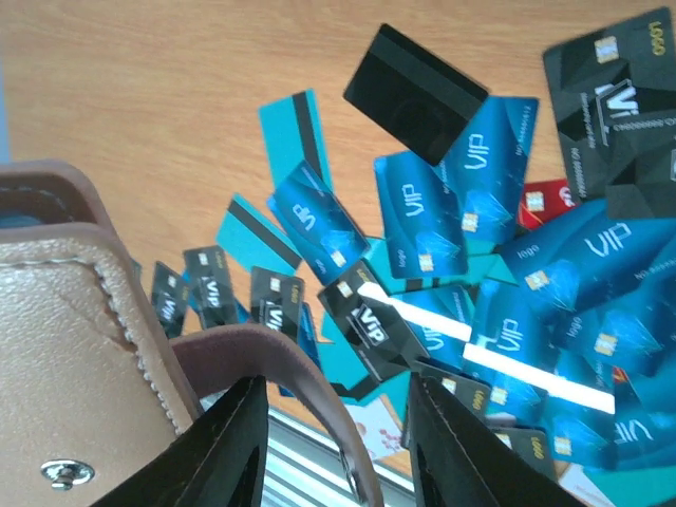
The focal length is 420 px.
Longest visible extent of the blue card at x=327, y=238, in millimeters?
Roughly 85 mm
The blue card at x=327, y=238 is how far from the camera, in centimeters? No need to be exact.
Roughly 32 cm
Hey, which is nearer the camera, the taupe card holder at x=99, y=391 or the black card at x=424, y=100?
The taupe card holder
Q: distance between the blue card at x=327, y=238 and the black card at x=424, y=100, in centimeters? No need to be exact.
Roughly 12 cm
